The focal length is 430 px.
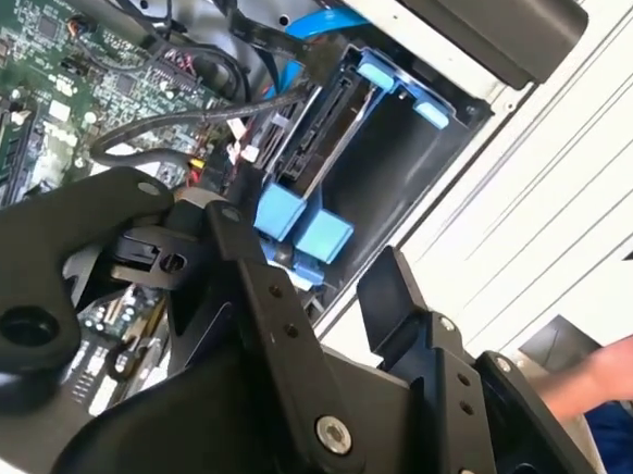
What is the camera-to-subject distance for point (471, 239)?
16.23 inches

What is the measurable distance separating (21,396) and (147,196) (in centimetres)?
5.3

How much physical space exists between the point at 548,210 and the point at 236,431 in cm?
40.2

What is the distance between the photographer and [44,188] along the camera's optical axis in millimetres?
351

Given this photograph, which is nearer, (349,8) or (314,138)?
(349,8)

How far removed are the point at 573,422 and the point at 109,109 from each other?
74.3 cm

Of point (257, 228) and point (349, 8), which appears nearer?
point (349, 8)

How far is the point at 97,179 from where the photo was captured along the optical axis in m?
0.095

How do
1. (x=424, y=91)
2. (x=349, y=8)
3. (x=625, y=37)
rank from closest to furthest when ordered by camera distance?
(x=349, y=8) < (x=424, y=91) < (x=625, y=37)

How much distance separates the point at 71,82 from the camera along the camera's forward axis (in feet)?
1.028

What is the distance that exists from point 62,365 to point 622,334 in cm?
75.7

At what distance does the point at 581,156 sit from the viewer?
370mm

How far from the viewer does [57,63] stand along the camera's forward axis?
30.8cm

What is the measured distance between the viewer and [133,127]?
0.191 meters

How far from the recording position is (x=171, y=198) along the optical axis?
10.5 cm

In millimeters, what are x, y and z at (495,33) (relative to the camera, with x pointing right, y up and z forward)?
(68, 78, 166)

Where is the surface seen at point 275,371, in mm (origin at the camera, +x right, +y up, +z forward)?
(-7, -22, 71)

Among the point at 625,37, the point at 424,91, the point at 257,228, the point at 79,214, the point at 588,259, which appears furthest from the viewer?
the point at 588,259

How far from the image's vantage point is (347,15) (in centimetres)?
16.9

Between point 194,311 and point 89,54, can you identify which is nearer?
point 194,311

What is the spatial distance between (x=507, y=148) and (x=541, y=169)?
3.8 cm

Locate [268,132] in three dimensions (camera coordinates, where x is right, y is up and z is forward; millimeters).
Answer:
(-30, 66, 271)

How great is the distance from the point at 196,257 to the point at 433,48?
0.411ft
